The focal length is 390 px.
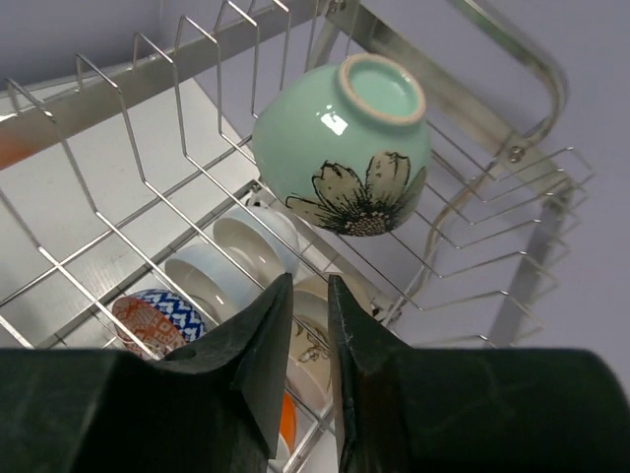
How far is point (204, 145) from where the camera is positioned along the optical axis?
621mm

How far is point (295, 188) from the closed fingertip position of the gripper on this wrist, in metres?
0.081

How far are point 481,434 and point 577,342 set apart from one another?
43.6 centimetres

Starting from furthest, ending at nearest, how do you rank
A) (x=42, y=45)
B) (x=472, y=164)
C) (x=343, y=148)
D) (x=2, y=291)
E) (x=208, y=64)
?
(x=42, y=45) → (x=2, y=291) → (x=472, y=164) → (x=208, y=64) → (x=343, y=148)

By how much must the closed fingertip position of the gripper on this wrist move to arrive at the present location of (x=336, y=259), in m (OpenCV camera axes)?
(0.025, 0.019, 0.434)

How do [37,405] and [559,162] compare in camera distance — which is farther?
[559,162]

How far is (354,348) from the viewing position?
0.259 feet

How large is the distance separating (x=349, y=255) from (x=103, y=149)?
39.3 centimetres

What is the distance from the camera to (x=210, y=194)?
0.588m

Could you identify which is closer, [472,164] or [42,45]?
[472,164]

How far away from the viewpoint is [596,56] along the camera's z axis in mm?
268

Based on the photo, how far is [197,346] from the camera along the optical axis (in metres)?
0.081

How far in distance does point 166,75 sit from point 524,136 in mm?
272

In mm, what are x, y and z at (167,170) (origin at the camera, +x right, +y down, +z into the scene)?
(-233, -95, 579)

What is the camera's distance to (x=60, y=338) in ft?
1.441

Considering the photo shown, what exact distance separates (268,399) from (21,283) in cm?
48.5

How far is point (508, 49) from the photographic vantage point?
0.948 feet

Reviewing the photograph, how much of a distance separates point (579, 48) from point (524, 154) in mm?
82

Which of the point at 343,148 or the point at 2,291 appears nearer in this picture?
the point at 343,148

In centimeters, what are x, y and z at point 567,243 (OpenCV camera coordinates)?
(21.9, 0.8, 34.4)

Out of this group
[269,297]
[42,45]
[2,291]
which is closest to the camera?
[269,297]

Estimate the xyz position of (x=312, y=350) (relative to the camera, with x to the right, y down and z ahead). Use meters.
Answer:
(-0.011, 0.118, 0.396)

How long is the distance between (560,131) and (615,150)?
0.132ft

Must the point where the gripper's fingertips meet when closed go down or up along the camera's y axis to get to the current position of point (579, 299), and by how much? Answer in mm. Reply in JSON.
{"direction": "down", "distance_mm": 42}

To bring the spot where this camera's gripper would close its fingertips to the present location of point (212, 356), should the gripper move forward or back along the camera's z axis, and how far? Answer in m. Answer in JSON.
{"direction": "back", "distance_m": 0.075}

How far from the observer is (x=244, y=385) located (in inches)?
3.03

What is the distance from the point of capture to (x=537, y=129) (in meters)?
0.307
